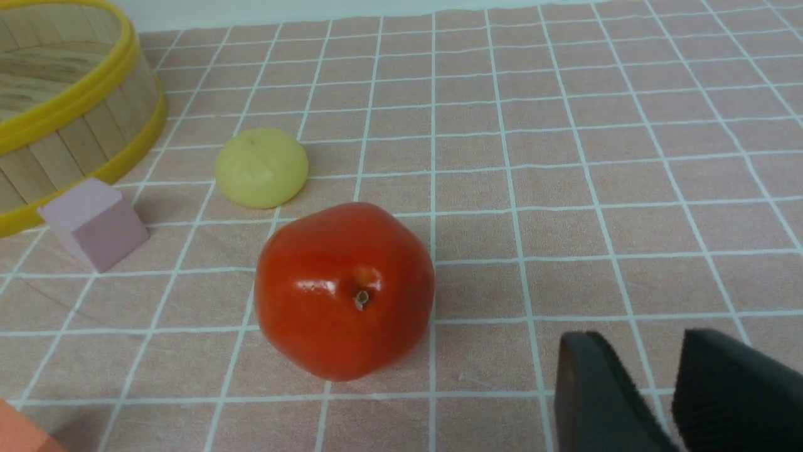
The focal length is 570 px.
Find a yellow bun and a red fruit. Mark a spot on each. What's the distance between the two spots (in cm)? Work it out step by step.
Yellow bun: pixel (261, 167), depth ≈ 33.7 cm
Red fruit: pixel (345, 291), depth ≈ 21.7 cm
Difference in the image plane ≈ 8.9 cm
Depth difference = 33.7 - 21.7 = 12.0 cm
Total distance = √(difference in the image plane² + depth difference²) = √(8.9² + 12.0²) = 14.9 cm
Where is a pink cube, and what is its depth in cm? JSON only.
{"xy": [95, 222], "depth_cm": 31.0}
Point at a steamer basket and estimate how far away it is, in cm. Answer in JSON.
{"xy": [78, 103], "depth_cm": 35.0}
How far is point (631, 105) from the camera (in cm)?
40.7
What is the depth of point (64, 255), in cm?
34.1
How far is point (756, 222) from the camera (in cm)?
32.0
